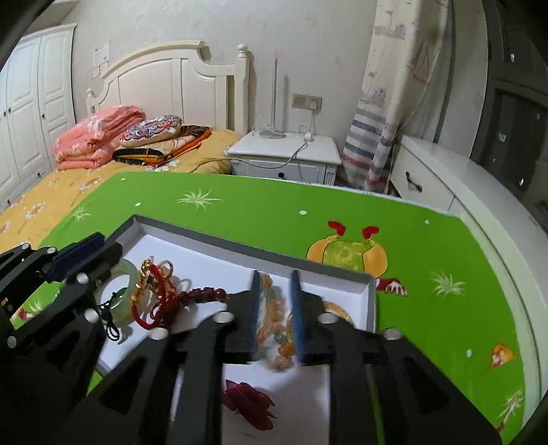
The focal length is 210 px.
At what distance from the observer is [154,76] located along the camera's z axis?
3.245 feet

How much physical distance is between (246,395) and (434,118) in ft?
3.112

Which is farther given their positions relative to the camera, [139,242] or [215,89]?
[215,89]

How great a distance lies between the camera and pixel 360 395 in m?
0.038

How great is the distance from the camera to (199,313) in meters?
0.171

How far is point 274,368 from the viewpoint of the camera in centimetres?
13.8

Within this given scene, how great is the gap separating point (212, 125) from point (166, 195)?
1.088 meters

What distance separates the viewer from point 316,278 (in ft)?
0.634

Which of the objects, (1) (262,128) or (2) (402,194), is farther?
(1) (262,128)

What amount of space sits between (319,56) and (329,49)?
3.11 inches

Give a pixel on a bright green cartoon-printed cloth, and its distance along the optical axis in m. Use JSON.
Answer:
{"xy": [428, 274], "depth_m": 0.212}

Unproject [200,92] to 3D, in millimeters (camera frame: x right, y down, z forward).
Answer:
(-471, -838, 1070)

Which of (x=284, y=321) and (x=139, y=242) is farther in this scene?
(x=139, y=242)

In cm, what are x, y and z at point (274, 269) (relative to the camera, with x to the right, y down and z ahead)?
(-0.1, 4.3, 20.4)

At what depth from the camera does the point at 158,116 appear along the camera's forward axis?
118.7cm

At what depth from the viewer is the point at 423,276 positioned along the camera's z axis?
0.689 ft

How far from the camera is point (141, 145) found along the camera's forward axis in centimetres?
84.6

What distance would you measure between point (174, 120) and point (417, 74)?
3.743 feet
